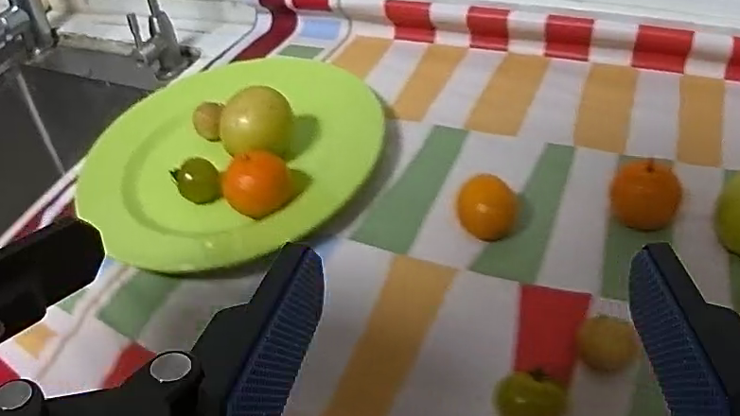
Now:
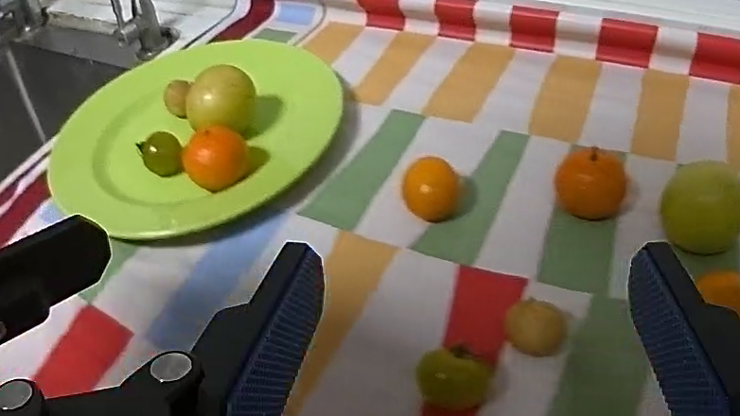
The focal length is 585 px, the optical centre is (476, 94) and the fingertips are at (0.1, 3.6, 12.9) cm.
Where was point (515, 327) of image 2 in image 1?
[588, 344]
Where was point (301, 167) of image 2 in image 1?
[347, 190]
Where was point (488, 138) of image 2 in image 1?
[535, 152]
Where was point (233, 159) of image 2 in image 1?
[275, 184]
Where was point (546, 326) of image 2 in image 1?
[618, 342]
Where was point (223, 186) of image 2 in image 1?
[267, 213]
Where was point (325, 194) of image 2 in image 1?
[373, 216]
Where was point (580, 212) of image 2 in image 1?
[637, 223]
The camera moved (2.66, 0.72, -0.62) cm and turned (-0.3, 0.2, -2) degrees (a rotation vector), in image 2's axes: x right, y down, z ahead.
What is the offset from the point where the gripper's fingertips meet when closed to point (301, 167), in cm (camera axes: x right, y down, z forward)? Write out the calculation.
Same point in image 1: (347, 190)
Lens distortion: too large to triangulate
Depth ≈ 32.5 cm
Right of the camera ≈ -10.1 cm
Down from the camera ≈ 4.2 cm
From the fingertips = (right, down, depth) - fingertips = (-10.1, 4.2, 32.5) - (0.1, 3.6, 12.9) = (-10.2, 0.6, 19.6) cm
Between the fingers? no
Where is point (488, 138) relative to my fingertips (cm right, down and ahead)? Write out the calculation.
Same point in image 1: (535, 152)
Lens distortion: small
Corrected for the turn = (535, 152) rotated by (0.3, -0.2, 2) degrees = (531, 151)
Shift in x = 531 - 488 = 43 px
Pixels from centre = 531 - 476 = 55 px
Depth = (focal length · move right - pixels from centre · move ahead) / shift = (585 · 2.66 - 55 · (-0.62)) / 43 = (1556.1 - (-34.1)) / 43 = 1590.2 / 43 = 37.0 cm
Right of the camera = (x - centre x) · depth / focal length = (488 - 476) · 37.0 / 585 = 0.8 cm
Down from the camera = (y - centre y) · depth / focal length = (138 - 94) · 37.0 / 585 = 2.8 cm
From the fingertips = (right, down, depth) - fingertips = (0.8, 2.8, 37.0) - (0.1, 3.6, 12.9) = (0.7, -0.8, 24.1) cm
Between the fingers? no
